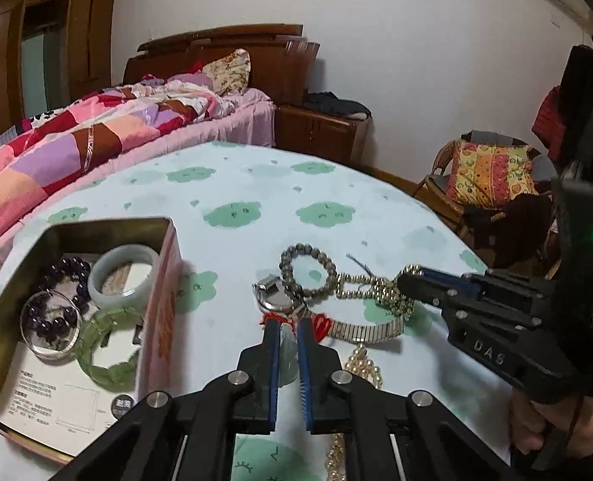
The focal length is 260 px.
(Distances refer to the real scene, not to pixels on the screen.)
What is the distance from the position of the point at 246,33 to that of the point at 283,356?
2.118 m

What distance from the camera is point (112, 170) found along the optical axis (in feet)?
2.342

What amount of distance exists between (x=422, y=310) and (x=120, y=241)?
0.934 feet

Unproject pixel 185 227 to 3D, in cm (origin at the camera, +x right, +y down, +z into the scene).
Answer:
(-11.9, -1.5, 26.3)

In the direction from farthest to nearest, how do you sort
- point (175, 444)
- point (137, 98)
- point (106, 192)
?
point (137, 98) → point (106, 192) → point (175, 444)

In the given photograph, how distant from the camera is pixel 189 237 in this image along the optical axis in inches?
9.97

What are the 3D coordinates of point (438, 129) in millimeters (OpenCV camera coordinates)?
(990, -784, 1523)

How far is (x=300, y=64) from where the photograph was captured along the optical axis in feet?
4.722

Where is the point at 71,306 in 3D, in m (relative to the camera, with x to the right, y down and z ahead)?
(-0.183, 0.050, 0.151)

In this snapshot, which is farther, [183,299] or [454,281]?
[183,299]

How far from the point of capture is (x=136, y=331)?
0.159 metres

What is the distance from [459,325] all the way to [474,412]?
87 millimetres

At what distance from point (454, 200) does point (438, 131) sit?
918mm

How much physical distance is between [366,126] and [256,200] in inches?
61.95

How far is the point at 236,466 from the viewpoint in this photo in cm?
10.3

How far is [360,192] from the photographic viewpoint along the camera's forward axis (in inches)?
13.87

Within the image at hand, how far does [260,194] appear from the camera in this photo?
0.325 meters

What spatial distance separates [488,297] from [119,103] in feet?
4.937

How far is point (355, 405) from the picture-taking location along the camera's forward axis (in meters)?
0.063

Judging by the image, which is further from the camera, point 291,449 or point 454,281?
point 454,281

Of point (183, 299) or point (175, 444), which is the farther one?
point (183, 299)

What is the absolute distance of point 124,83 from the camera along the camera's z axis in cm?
193.4

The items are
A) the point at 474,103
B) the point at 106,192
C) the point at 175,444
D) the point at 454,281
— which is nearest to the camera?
the point at 175,444
